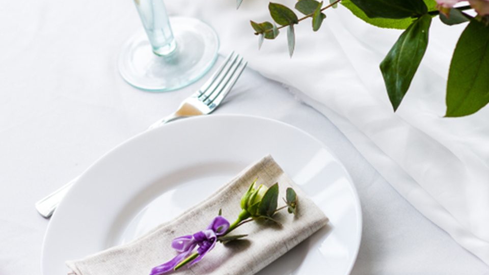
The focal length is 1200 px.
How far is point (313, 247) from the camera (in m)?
0.897
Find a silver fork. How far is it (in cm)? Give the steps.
Location: (184, 109)
Opposite edges: (37, 210), (245, 65)
Span in the image = √((245 - 37)² + (210 - 65)²) = 254 px
Real span ≈ 21.8 cm
Distance = focal length × real span / span in the image = 1200 × 21.8 / 254 = 103.0 cm
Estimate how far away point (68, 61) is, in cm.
110.8
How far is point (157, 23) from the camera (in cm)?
108.6
